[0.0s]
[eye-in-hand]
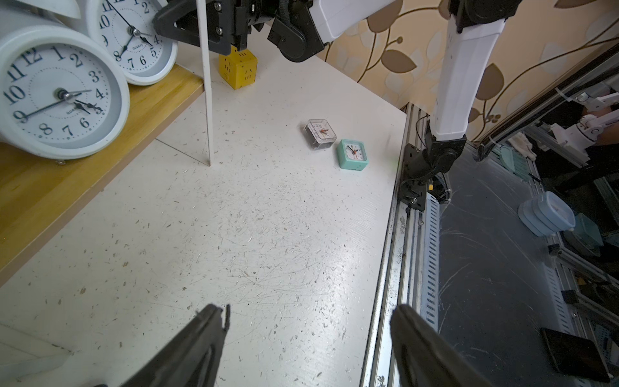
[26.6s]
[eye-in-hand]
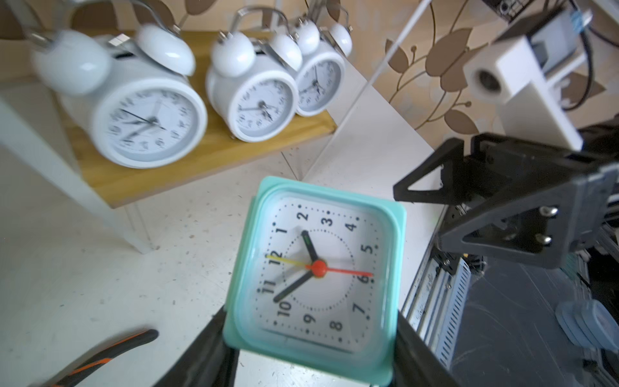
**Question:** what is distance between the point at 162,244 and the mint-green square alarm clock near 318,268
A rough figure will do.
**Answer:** About 327 millimetres.

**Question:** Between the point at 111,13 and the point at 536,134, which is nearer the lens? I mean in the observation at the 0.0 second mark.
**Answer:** The point at 111,13.

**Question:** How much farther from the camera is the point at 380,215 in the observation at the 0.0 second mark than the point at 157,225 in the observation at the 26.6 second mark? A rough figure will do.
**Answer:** 140 millimetres.

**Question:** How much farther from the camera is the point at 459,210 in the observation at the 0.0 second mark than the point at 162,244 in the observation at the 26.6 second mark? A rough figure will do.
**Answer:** 238 millimetres.

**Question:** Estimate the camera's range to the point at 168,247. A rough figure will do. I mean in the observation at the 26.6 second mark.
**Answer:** About 317 millimetres.

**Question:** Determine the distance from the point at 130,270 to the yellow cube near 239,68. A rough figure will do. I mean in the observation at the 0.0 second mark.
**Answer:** About 391 millimetres.

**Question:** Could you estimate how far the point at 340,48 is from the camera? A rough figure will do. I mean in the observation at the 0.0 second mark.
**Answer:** About 709 millimetres.

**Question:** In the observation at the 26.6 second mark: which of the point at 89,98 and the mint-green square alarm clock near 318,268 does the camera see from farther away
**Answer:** The point at 89,98.

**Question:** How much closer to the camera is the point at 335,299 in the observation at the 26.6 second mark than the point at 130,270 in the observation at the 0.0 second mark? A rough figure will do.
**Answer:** 206 millimetres.

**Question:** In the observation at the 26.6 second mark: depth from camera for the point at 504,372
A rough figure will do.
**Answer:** About 447 millimetres.

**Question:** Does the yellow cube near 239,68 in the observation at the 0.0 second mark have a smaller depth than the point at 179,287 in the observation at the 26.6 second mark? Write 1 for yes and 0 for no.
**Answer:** 0

